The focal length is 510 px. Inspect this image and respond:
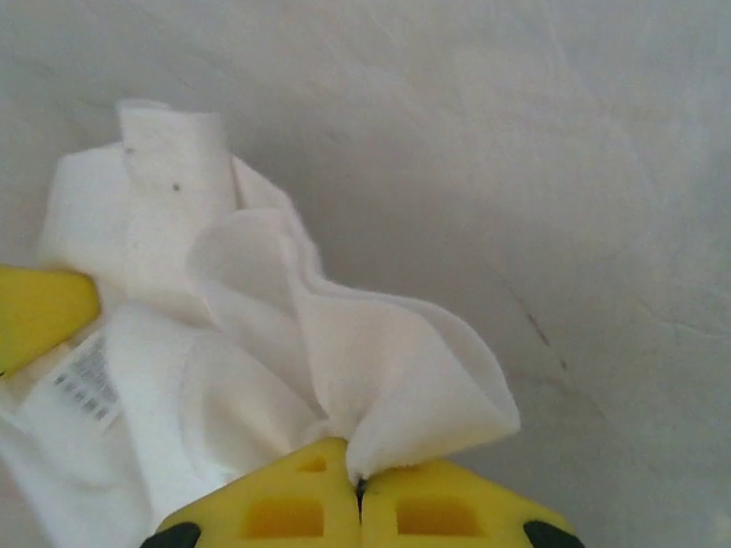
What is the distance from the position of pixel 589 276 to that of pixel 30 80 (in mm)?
331

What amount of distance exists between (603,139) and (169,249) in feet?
0.393

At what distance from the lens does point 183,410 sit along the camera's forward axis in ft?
0.405

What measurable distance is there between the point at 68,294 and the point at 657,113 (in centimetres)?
17.6

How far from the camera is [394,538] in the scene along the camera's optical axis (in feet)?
0.199

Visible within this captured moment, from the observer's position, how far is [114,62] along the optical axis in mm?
244

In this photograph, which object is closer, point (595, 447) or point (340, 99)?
point (595, 447)

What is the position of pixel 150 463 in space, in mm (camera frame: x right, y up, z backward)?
(-57, -50, -132)

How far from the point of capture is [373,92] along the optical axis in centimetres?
16.1

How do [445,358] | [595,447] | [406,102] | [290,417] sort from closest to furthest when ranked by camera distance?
[445,358] < [290,417] < [595,447] < [406,102]

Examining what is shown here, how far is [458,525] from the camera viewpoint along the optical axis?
7.2 centimetres

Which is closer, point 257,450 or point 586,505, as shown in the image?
point 257,450

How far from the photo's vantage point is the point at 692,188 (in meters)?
0.115

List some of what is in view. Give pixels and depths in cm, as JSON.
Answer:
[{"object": "small printed label", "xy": [87, 382], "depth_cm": 15.0}]

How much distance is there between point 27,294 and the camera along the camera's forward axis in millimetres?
153

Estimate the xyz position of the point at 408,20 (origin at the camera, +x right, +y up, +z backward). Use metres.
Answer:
(0.013, 0.076, -0.151)

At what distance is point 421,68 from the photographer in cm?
15.0

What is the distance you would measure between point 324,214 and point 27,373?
0.356 feet
